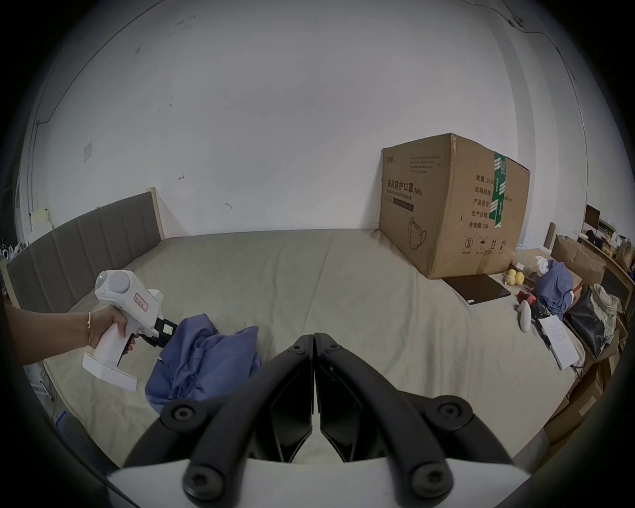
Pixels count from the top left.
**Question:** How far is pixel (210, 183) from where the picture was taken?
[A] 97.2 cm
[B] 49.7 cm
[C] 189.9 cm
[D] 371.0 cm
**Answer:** A

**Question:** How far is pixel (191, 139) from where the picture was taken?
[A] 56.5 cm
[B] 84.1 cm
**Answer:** B

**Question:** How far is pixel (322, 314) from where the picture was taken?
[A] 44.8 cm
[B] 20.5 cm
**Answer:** A

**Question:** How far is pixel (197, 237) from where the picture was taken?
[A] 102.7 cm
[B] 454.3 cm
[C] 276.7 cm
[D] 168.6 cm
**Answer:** A

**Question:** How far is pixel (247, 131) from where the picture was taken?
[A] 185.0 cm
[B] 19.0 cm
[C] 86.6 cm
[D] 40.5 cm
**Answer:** C

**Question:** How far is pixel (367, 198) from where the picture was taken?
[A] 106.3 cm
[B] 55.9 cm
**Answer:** A

